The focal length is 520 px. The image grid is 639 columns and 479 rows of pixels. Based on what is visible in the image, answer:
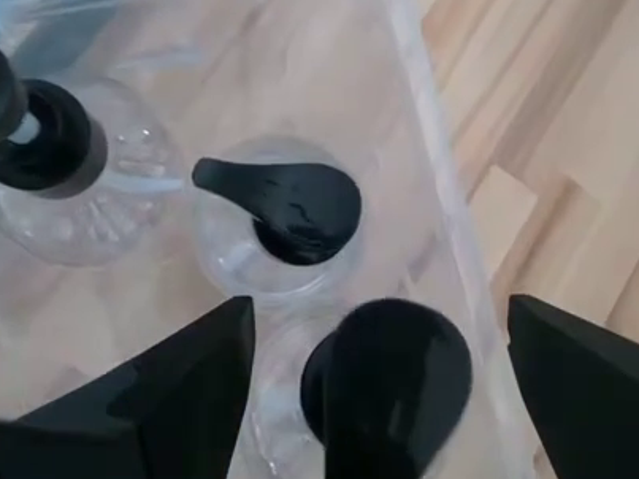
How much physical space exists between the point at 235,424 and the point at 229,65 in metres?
0.270

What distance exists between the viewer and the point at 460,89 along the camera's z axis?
34.6cm

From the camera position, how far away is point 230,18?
0.321 meters

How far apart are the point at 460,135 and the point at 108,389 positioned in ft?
1.040

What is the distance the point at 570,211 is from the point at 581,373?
315mm

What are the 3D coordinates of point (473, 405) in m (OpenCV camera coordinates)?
(0.103, 0.111, 0.341)

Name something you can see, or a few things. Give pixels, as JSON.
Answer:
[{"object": "clear bin", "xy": [438, 214]}]

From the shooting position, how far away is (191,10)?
0.316 metres

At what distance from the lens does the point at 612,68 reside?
0.368 meters

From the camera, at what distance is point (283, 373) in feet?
1.033

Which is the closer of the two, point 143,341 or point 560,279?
point 143,341

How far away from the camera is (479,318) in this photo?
0.344 meters

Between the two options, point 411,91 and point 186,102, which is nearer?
point 186,102

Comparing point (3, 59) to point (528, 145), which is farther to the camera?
point (528, 145)

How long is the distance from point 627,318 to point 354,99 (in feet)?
0.827

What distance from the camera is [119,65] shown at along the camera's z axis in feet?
1.012

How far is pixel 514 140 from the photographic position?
35.2cm

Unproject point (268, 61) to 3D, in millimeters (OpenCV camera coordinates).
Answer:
(-32, -113, 324)
